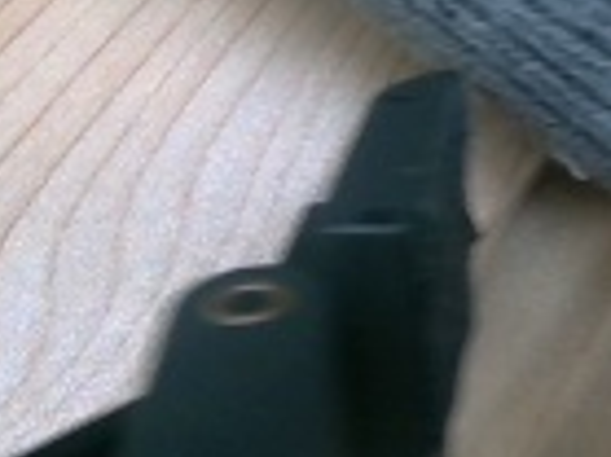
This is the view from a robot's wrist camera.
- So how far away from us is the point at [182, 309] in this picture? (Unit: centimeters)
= 7.4
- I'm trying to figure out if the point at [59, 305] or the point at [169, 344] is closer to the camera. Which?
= point at [169, 344]
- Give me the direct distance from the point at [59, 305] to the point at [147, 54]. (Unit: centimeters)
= 3.4
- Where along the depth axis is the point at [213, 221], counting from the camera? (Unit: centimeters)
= 12.5
